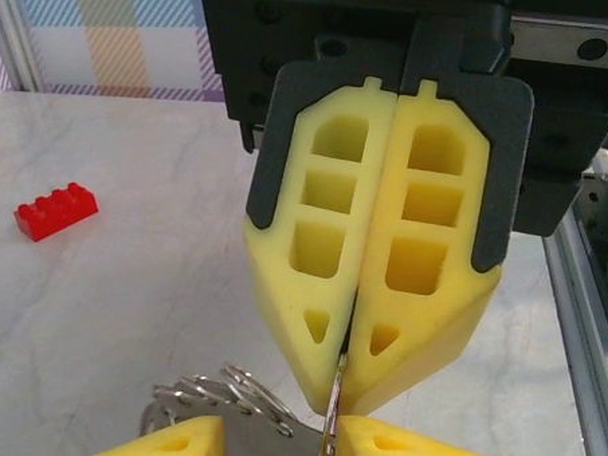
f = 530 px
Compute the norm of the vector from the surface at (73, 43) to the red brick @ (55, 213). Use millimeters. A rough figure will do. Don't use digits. Four hundred forty-five millimetres
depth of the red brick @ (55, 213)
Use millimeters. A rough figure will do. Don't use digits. Four hundred forty-nine millimetres
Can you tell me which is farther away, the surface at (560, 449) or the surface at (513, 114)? The surface at (560, 449)
